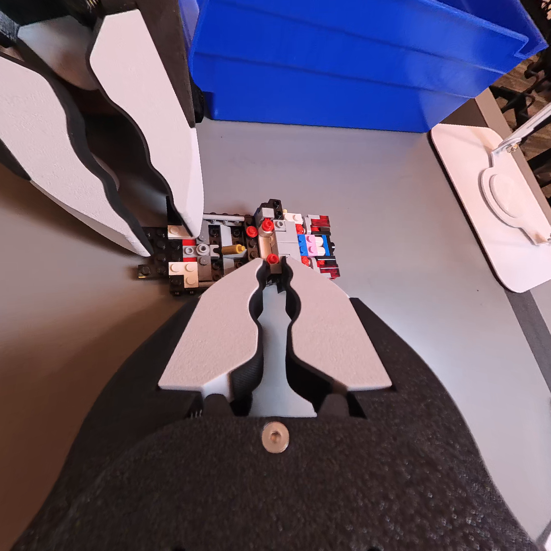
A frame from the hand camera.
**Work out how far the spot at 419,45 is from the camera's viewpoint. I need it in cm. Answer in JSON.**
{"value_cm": 16.6}

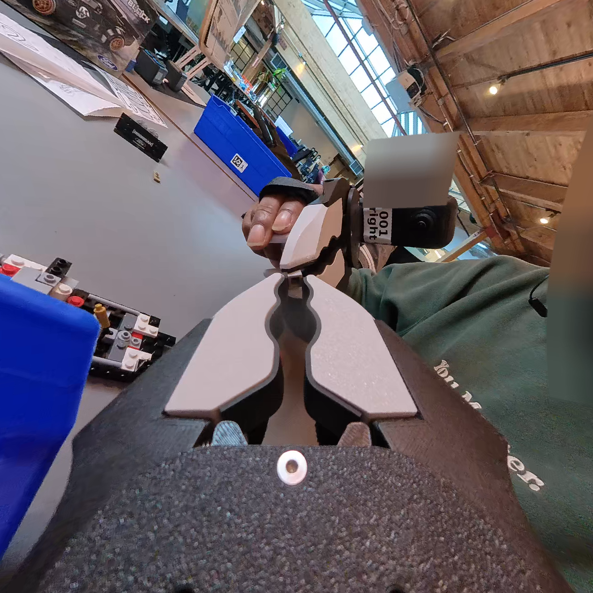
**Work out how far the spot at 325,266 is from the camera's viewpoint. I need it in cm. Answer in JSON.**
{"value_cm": 17.1}

